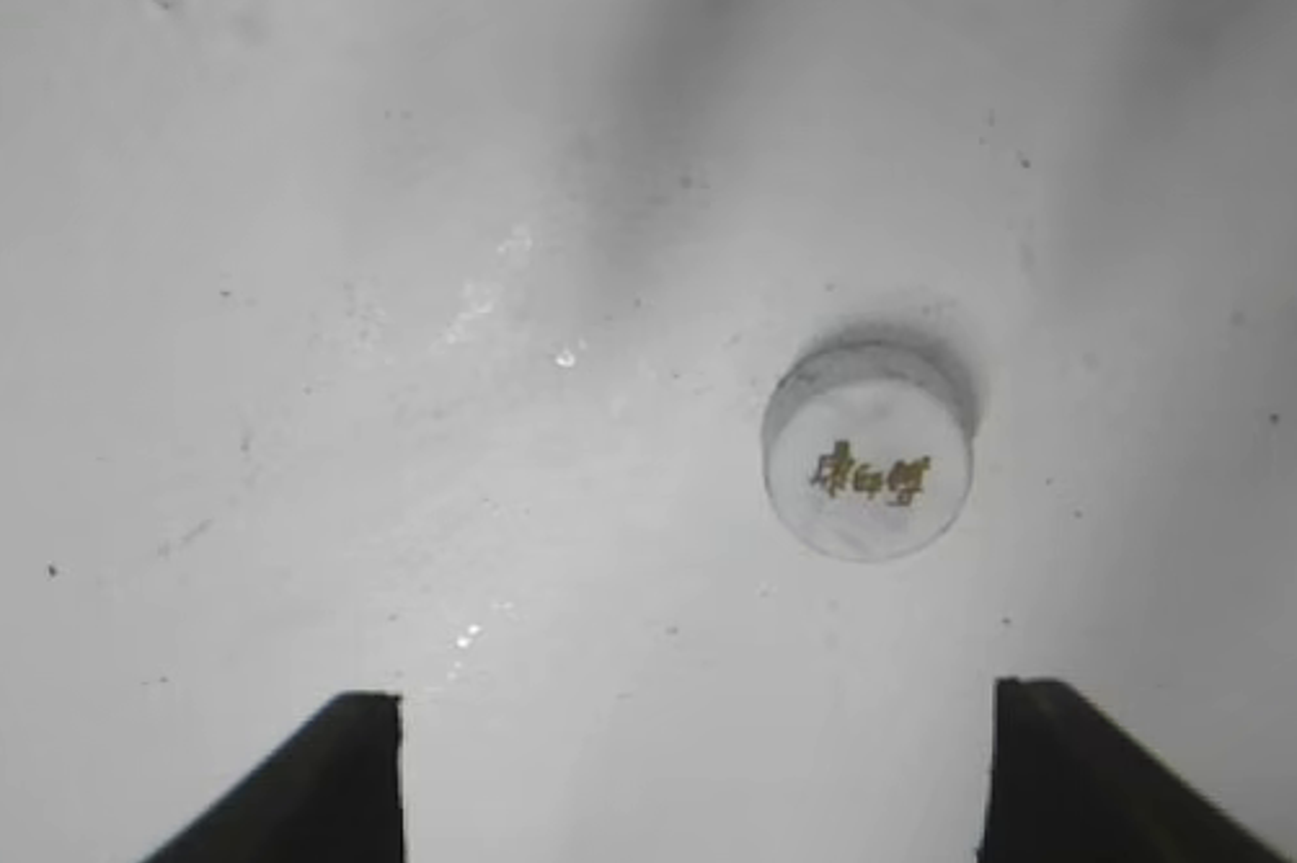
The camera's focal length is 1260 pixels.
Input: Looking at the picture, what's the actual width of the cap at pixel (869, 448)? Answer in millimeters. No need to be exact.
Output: About 28 millimeters.
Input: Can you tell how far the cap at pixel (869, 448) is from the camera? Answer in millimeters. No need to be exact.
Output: About 169 millimeters.
